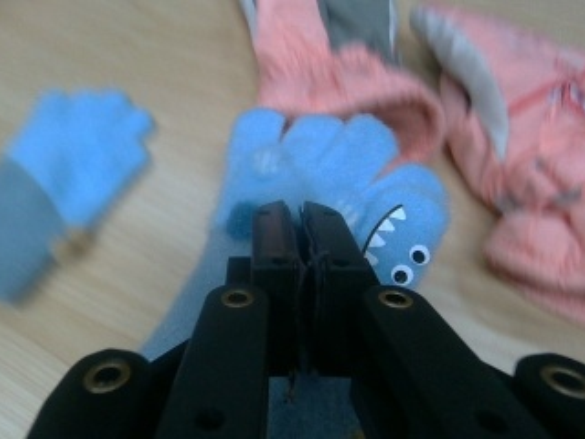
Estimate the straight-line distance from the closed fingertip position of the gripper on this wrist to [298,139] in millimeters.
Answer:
48

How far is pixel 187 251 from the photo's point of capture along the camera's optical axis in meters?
0.193

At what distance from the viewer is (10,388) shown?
0.154 metres

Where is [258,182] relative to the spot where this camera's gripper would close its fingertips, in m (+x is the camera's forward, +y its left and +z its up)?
(0.021, 0.009, 0.019)

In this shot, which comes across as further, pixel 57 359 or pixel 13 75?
pixel 13 75

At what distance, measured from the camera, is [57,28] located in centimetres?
27.6

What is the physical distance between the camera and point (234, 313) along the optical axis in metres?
0.066

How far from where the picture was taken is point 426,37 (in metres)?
0.239

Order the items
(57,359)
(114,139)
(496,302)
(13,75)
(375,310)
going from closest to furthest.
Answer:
(375,310) < (57,359) < (496,302) < (114,139) < (13,75)

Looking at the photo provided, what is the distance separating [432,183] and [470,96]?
9.8 cm

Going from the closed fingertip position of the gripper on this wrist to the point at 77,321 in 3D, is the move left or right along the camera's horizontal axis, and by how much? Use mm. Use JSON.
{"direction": "left", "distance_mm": 95}

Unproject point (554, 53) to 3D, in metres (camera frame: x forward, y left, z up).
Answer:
(0.225, -0.139, 0.088)

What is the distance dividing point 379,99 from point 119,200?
140 mm

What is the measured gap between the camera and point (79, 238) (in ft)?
0.619

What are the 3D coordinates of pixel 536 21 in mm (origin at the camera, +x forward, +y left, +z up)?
(316, -182, 149)

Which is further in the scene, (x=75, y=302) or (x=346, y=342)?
(x=75, y=302)

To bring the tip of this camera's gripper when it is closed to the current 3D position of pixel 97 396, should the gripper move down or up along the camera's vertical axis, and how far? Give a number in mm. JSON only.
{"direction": "down", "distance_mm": 17}

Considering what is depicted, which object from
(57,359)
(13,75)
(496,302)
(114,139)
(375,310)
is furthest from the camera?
(13,75)

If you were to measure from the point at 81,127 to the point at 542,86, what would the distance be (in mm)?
243

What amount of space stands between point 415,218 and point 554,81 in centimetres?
14.1

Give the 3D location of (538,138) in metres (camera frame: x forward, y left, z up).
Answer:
(0.200, -0.116, 0.039)

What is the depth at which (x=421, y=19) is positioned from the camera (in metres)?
0.242

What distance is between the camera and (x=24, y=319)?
0.555 feet

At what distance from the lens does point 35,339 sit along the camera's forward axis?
6.50 inches

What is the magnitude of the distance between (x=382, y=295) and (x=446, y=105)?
0.195m

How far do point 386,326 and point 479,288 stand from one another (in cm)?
15.2

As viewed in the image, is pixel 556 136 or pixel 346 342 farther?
pixel 556 136
